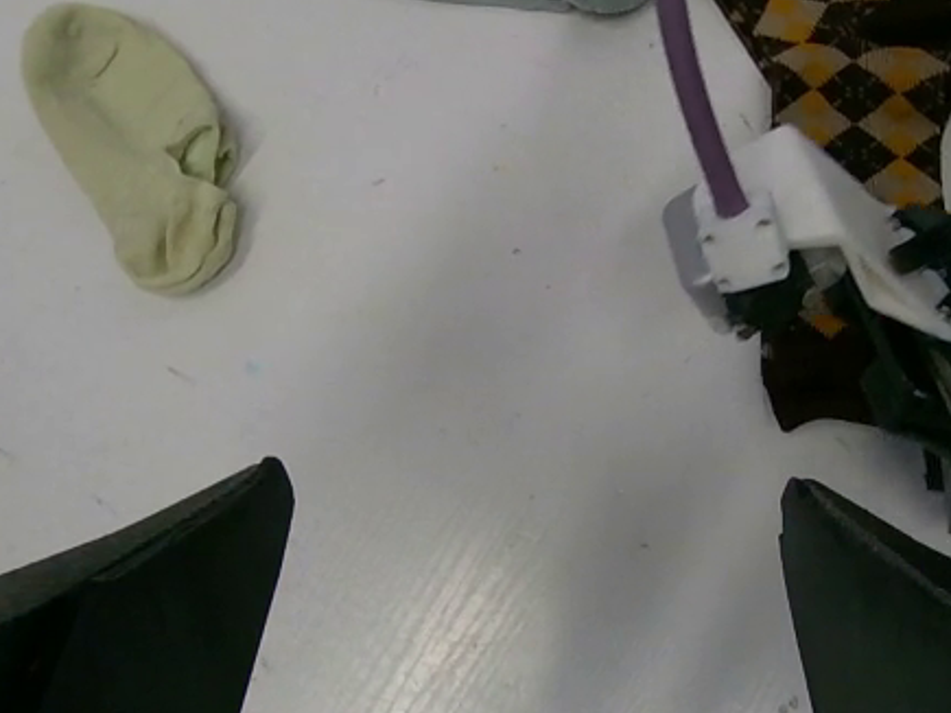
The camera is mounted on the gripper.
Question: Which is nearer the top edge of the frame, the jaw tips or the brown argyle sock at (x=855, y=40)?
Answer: the brown argyle sock at (x=855, y=40)

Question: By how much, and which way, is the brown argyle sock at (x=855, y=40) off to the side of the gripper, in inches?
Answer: right: 5.3 inches

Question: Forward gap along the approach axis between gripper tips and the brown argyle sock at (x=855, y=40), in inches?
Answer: 11.4 inches

